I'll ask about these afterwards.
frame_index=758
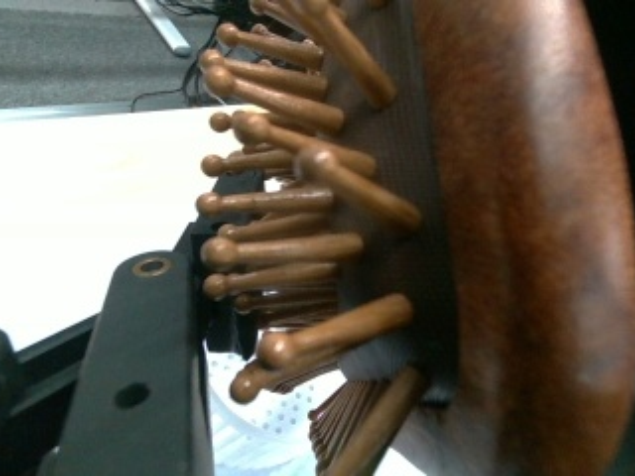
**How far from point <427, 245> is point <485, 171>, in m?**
0.018 m.

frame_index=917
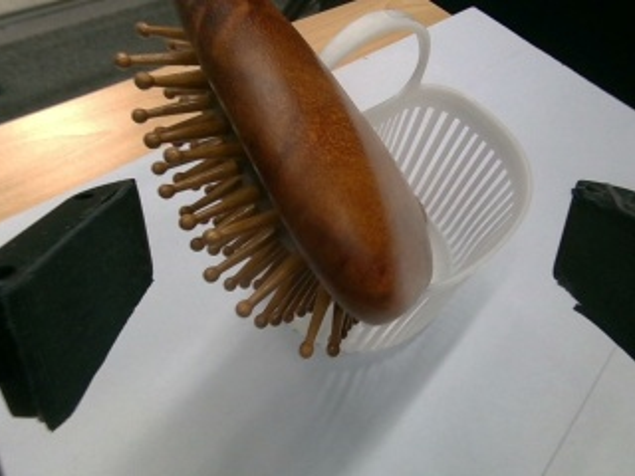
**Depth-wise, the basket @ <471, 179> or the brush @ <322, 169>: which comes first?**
The brush.

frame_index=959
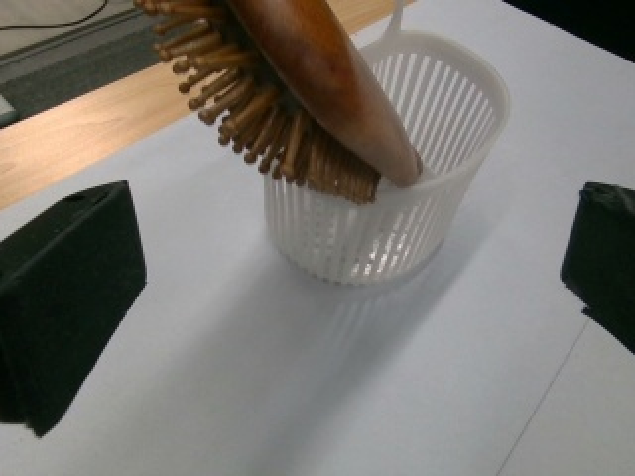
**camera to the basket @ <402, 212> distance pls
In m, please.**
0.198 m.

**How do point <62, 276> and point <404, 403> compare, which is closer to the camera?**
Point <62, 276>.

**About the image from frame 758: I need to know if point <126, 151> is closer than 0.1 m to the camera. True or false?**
False.

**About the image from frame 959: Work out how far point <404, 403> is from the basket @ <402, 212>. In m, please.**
0.098 m.

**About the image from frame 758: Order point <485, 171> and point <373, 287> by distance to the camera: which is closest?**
Point <485, 171>.

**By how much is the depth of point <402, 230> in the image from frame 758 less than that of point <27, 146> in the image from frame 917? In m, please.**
0.235 m.

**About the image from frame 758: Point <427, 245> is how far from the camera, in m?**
0.066 m.

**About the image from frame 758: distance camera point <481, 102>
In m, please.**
0.050 m.

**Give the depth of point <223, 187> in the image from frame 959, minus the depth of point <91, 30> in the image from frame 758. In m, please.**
-1.116 m.

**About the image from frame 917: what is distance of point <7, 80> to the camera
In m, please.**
1.181 m.

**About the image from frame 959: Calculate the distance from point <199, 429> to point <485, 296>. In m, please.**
0.176 m.

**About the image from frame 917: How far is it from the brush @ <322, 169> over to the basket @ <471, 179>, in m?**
0.200 m.

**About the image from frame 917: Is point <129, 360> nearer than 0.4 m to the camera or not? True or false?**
True.

